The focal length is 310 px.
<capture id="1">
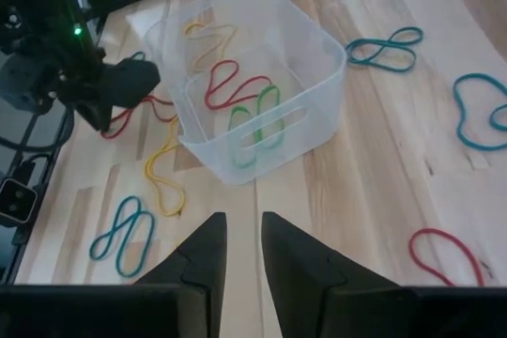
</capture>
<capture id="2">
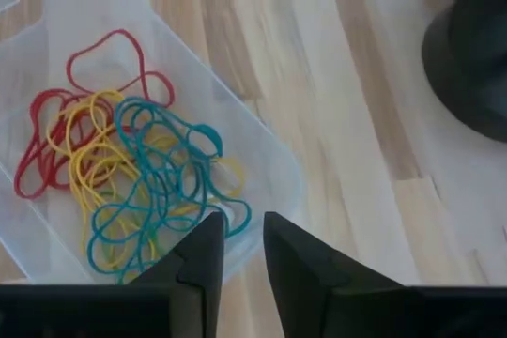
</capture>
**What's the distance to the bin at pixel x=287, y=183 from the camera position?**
Around 9.3 inches.

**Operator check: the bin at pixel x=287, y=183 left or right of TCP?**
Right.

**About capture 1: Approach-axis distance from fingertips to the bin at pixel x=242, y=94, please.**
Around 10.3 inches.

